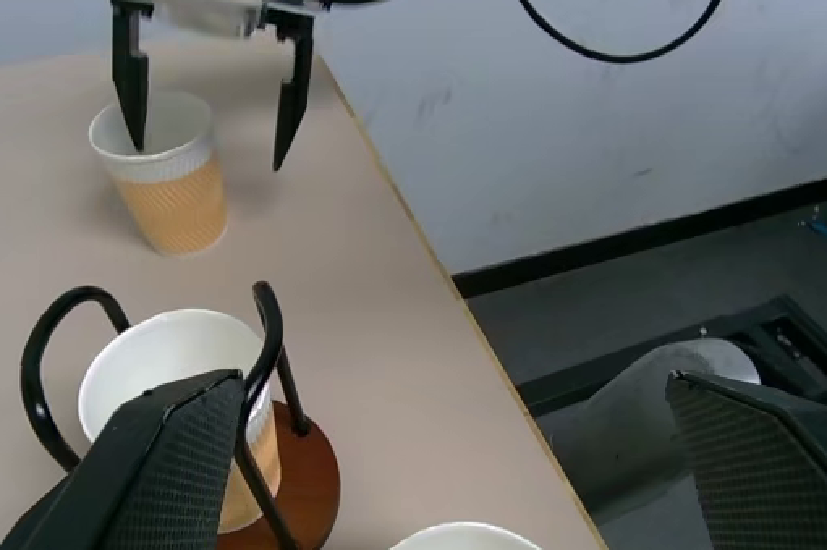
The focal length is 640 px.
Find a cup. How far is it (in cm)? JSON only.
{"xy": [170, 185], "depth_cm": 36.3}
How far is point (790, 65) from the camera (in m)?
1.110
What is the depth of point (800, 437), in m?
0.072
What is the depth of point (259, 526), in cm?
28.8
